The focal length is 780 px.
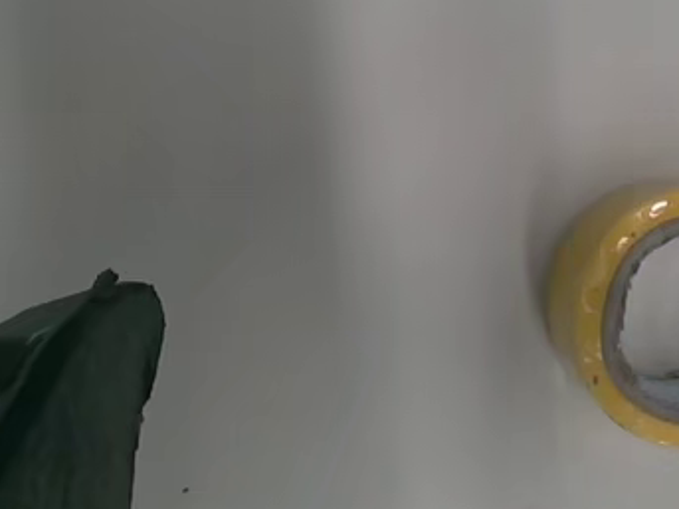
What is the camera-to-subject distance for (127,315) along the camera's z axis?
9.1cm

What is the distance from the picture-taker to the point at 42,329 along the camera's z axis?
7.5cm

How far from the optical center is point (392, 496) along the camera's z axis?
146mm

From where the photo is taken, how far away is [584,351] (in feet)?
0.419

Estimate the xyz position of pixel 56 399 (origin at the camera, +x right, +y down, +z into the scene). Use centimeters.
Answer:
(-2.5, 1.2, 7.0)

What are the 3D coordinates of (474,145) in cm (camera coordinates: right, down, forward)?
(2.4, -2.0, 13.8)

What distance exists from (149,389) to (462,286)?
2.50 inches

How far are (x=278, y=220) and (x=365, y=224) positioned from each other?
0.051 ft

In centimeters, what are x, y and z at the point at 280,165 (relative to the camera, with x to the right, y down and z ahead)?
(-1.1, -1.6, 13.7)

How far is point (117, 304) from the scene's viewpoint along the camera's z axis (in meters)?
0.088

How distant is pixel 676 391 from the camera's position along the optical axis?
136mm

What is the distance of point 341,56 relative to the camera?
0.443 ft

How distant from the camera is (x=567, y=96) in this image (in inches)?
5.38

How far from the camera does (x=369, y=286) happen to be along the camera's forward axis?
141 mm

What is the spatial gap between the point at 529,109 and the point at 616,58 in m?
0.018

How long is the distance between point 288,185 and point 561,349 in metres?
0.057

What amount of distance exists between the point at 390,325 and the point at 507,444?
0.032 metres

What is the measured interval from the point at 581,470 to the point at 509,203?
0.053 metres
